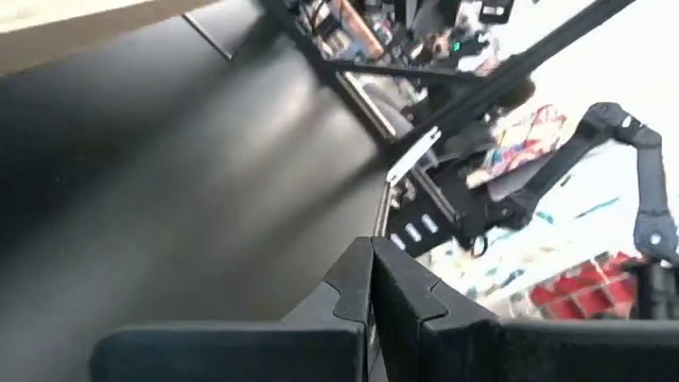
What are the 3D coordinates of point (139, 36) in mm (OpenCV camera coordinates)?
(-187, -145, 315)

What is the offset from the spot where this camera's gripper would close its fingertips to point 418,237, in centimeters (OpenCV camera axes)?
(16.4, 7.9, 67.1)

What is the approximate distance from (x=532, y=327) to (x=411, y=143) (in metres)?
0.68

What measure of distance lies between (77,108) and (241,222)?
5.47 inches

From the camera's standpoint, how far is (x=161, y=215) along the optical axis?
0.777 ft

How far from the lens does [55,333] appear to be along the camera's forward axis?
6.32 inches

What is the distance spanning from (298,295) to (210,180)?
0.12 m

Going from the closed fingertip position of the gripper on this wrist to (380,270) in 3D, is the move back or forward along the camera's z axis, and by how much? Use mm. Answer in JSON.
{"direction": "back", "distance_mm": 25}

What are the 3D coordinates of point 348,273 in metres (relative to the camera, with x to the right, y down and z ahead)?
(0.002, 0.018, 0.077)

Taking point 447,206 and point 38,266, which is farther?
point 447,206

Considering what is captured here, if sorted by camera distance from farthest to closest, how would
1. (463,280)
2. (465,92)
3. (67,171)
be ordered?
(463,280) > (465,92) > (67,171)

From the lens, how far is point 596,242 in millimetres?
2091

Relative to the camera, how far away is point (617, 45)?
2.68 meters

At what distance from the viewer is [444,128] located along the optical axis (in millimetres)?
669

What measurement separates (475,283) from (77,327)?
2.64 meters

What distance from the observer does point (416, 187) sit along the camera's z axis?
0.74 meters

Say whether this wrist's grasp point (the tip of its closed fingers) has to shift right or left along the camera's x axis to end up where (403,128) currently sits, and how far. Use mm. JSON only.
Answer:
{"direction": "right", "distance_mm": 118}

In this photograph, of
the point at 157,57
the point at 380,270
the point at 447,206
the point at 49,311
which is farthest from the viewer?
the point at 447,206

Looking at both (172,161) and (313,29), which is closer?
(172,161)

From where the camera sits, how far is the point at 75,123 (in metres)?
0.22

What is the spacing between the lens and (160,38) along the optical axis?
1.105 ft

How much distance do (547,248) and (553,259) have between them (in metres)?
0.12

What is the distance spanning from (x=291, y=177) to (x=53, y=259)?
0.794 ft

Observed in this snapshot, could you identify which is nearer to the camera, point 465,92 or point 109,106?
point 109,106

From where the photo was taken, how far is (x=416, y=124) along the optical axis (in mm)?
691

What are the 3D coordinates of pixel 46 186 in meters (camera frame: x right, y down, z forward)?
(-0.165, -0.004, 0.190)

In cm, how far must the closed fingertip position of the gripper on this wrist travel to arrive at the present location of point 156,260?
16.9
